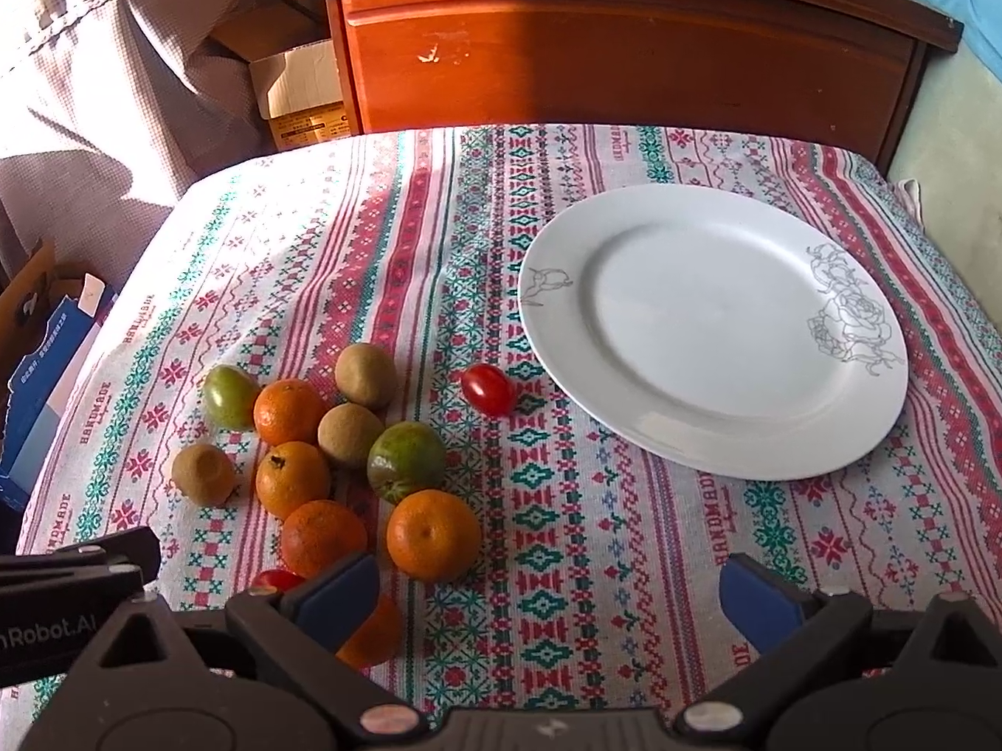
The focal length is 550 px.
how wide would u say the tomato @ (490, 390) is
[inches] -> ~1.0 in
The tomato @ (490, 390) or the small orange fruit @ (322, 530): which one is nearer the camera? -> The small orange fruit
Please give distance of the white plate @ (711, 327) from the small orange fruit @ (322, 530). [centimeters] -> ~20.0 cm
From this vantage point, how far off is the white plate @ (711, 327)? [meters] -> ~0.262 m
